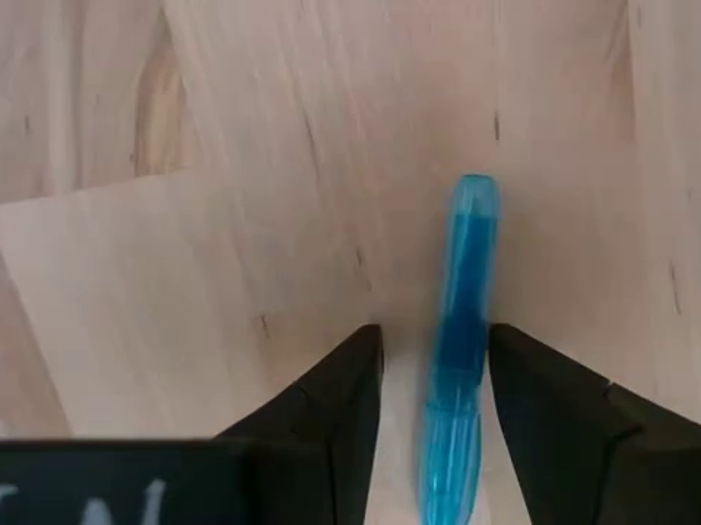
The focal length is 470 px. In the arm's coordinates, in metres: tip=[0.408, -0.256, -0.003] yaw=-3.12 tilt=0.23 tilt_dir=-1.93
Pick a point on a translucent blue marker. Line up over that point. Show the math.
Translucent blue marker: at (460, 320)
Going straight down, the gripper lands at: (438, 349)
Error right in the image ≈ 0.003 m
Error up in the image ≈ 0.009 m
Image right, in the arm's axes = (cos(yaw), sin(yaw)) = (cos(-3.12), sin(-3.12)) = (-1.000, -0.022)
Image up, in the arm's axes = (-sin(yaw), cos(yaw)) = (0.022, -1.000)
Move = error right × image right + error up × image up = 0.003 × (-1.000, -0.022) + 0.009 × (0.022, -1.000) = (-0.003, -0.009) m
Target = tip + move = (0.408, -0.256) + (-0.003, -0.009) = (0.405, -0.265) m
Distance to move = √((-0.003)² + (-0.009)²) = 0.009 m
Lined up to begin with (within 0.02 m)? 0.009 < 0.02, so yes
